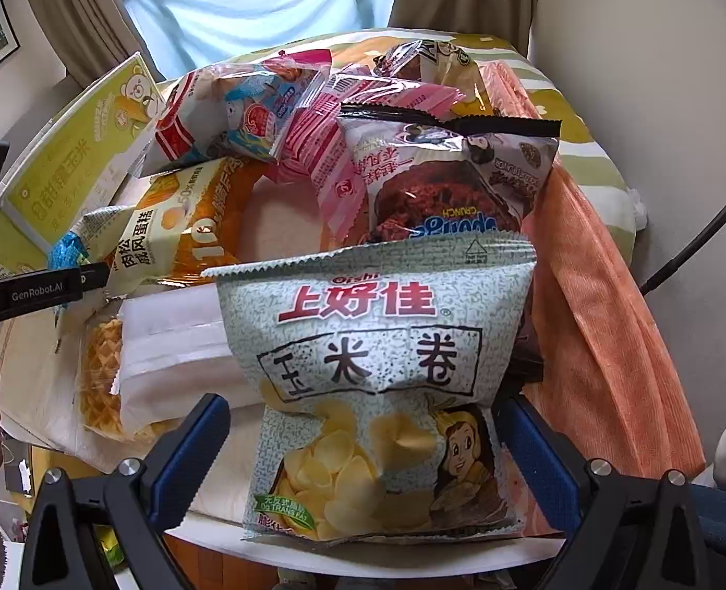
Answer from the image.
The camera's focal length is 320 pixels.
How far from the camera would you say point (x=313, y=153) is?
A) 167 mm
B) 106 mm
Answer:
A
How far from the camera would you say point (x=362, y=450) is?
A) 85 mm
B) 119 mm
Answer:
A
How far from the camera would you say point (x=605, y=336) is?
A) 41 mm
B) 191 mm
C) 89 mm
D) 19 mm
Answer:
C
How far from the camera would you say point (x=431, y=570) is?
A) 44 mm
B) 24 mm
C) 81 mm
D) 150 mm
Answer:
C
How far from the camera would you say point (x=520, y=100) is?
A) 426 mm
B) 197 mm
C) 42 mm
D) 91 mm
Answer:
B
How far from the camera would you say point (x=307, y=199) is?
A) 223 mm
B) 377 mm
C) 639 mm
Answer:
A
